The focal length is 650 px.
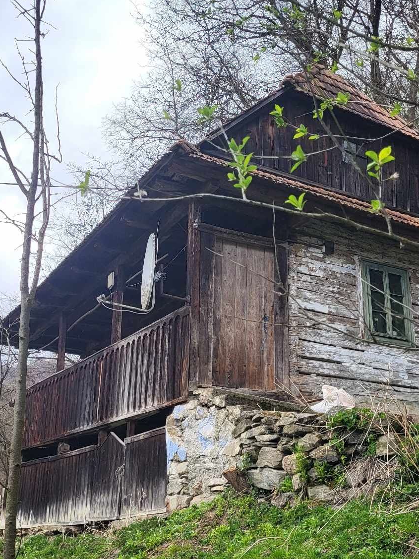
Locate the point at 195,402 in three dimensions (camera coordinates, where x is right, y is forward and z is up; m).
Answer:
(-0.19, 8.38, -1.61)

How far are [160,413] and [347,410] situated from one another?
11.4ft

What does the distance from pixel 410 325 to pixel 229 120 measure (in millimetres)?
4680

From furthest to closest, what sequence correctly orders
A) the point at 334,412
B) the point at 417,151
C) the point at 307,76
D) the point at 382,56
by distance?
the point at 417,151
the point at 334,412
the point at 307,76
the point at 382,56

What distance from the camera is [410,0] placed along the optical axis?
9.97 feet

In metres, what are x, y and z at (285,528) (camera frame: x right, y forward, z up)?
(0.74, 6.10, -2.42)

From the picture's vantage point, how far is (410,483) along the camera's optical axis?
239 inches

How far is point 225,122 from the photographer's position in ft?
36.6

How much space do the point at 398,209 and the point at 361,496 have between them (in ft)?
23.4

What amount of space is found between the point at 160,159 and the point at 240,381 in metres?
3.08

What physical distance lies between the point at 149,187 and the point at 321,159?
4059 mm

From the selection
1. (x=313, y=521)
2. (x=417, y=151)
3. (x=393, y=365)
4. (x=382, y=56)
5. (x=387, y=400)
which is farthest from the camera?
(x=417, y=151)

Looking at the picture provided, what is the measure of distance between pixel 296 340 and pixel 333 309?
0.94 metres

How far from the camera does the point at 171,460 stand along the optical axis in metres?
8.53

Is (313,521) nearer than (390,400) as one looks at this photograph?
Yes

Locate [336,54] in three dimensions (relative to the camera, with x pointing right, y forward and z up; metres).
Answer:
(0.47, 2.45, 0.82)

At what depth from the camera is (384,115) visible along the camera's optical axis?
1300 cm

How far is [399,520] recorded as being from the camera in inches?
209

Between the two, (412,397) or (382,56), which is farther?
(412,397)

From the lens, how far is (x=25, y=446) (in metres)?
13.6

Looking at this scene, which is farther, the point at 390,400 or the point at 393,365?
the point at 393,365

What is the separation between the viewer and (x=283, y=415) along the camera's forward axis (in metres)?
7.65

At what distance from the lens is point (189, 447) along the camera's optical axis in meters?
8.34
